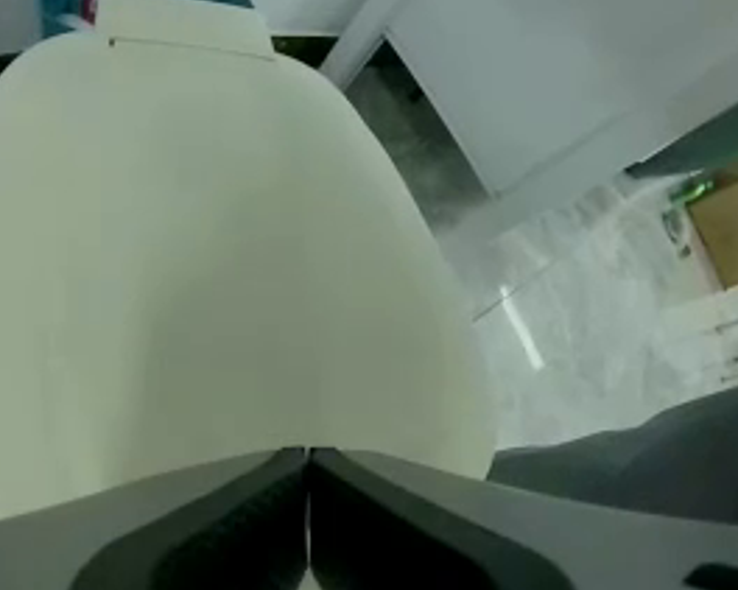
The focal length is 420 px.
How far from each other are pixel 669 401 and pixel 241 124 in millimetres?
1614

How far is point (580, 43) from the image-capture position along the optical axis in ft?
1.56

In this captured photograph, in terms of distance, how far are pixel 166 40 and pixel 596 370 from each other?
1.19 m

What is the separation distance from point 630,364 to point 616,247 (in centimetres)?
40.8

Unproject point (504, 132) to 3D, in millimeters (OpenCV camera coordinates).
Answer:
(210, -240, 604)

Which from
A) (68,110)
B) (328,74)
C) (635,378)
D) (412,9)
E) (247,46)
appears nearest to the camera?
(68,110)

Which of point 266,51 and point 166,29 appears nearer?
point 166,29

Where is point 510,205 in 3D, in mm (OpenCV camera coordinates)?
(218, -133, 631)

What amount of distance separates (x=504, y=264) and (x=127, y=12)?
36.20 inches

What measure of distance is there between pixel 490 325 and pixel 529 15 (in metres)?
0.59

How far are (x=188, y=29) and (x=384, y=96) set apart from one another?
790 millimetres

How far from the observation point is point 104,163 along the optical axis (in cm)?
14.3

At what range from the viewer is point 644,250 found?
152.3 cm

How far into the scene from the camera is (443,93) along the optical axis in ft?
2.12

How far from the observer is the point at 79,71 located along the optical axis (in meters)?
0.15

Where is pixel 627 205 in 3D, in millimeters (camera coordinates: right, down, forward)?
(1034, -328, 1557)

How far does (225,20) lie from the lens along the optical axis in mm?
202

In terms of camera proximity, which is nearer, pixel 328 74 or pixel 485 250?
pixel 328 74

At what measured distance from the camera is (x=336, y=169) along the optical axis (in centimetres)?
20.5

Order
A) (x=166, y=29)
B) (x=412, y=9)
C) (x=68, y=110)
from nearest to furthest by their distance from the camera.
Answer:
(x=68, y=110)
(x=166, y=29)
(x=412, y=9)

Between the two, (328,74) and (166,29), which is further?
(328,74)

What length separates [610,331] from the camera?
117.7cm

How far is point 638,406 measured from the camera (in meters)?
1.17
